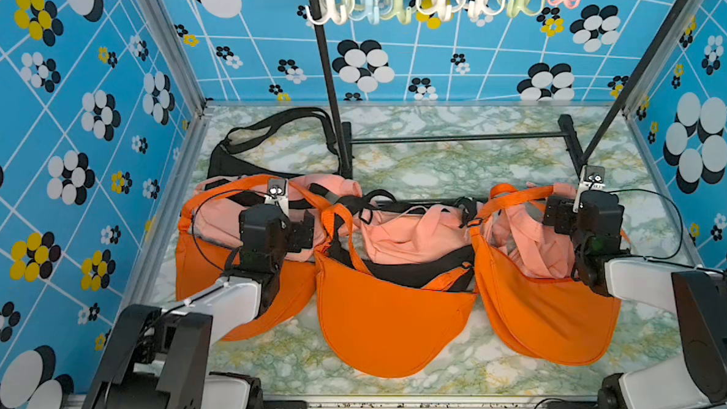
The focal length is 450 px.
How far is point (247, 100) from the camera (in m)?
1.271
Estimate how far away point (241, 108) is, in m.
1.222
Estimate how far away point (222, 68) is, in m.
1.187
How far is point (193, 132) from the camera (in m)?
1.228
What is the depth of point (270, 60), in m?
1.164
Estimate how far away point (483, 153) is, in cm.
111.7
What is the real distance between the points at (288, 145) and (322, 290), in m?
0.430
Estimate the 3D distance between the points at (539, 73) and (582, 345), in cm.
68.8
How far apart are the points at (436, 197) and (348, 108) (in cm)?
36.1
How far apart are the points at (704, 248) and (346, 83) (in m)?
0.927
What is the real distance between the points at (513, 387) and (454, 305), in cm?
16.8
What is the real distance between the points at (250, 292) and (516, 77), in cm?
89.6
